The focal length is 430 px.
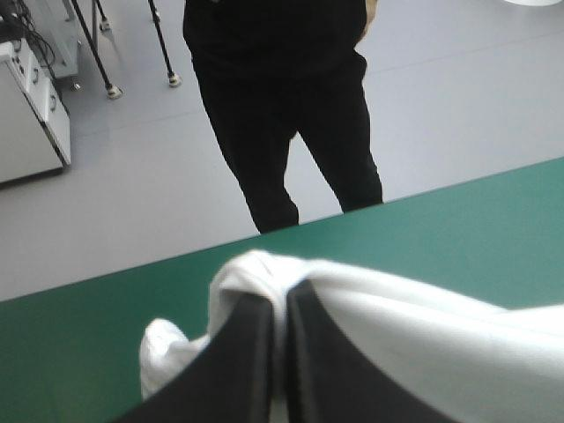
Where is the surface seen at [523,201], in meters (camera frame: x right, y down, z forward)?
(0.368, 0.017, 0.663)

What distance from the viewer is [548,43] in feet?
8.172

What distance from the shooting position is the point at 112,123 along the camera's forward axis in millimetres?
2493

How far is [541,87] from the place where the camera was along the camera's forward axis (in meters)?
2.200

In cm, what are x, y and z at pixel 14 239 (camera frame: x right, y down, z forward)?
(-115.6, 21.7, 193.1)

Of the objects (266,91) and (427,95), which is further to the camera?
(427,95)

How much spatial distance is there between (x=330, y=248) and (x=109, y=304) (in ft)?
1.093

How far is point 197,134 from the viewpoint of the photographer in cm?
236.2

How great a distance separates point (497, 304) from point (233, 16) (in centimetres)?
62.6

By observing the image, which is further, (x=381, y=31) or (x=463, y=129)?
(x=381, y=31)

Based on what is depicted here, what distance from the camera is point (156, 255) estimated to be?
5.899ft

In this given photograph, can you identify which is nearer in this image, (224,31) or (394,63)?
(224,31)

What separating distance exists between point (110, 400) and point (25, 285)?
1.450 m

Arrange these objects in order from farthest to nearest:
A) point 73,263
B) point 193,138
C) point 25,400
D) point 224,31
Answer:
point 193,138 → point 73,263 → point 224,31 → point 25,400

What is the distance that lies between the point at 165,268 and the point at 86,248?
1.338 m

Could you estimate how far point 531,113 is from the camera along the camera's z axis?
6.776 feet

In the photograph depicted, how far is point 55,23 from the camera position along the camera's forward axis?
8.307 feet

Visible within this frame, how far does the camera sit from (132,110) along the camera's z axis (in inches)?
101.32

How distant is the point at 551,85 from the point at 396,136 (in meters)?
0.879

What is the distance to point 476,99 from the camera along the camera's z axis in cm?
218.0

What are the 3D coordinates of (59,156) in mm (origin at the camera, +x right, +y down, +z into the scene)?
(-1082, -165, 2173)

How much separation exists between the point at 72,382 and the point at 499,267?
1.897 ft

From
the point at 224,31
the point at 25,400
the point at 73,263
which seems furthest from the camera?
the point at 73,263
